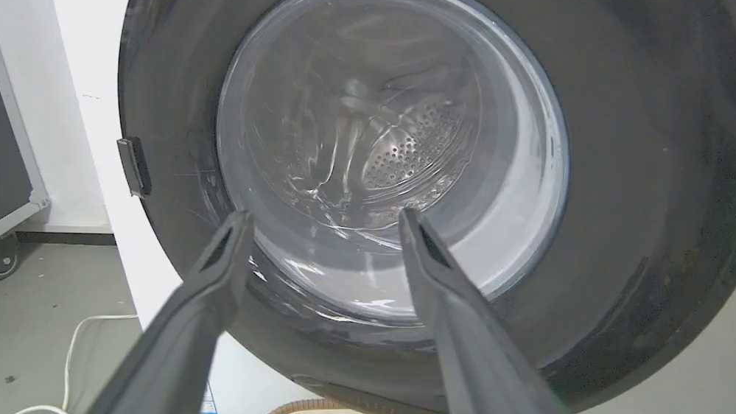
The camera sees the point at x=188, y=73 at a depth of 32 centimetres.
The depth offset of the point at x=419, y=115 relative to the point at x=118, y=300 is -43 centimetres.
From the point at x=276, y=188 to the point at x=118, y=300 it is 71 centimetres.
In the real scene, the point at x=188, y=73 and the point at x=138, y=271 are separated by 27 centimetres, point to point.
